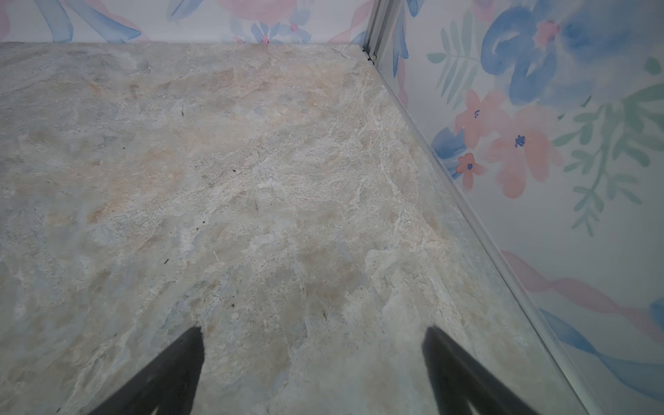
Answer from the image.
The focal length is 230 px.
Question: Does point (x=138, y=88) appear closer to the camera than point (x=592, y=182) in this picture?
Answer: No

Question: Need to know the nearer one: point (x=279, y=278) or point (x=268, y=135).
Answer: Point (x=279, y=278)

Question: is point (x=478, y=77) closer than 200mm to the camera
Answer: No

